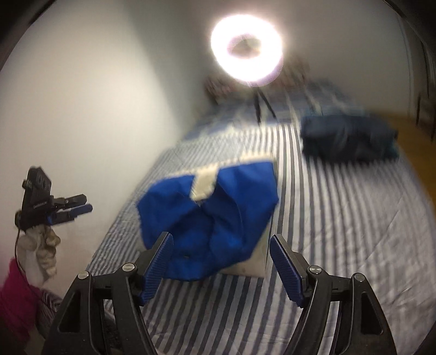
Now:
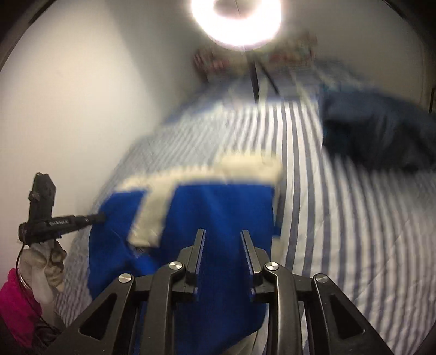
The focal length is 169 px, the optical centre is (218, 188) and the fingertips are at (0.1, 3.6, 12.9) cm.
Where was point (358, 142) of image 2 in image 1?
[322, 148]
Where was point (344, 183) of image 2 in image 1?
[314, 173]
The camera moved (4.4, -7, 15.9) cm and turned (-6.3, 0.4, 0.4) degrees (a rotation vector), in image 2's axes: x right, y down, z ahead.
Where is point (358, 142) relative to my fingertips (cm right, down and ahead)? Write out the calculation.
Match in image 1: (322, 148)
Lens distortion: too large to triangulate
Estimated depth ≈ 18.7 cm
Right of the camera ≈ 21.8 cm
Down from the camera ≈ -7.1 cm
Offset = (right, down, depth) − fingertips = (21.8, -7.1, 18.7) − (0.1, 3.6, 12.9) = (21.7, -10.7, 5.8) cm
Would the fingertips close on that exact spot? no
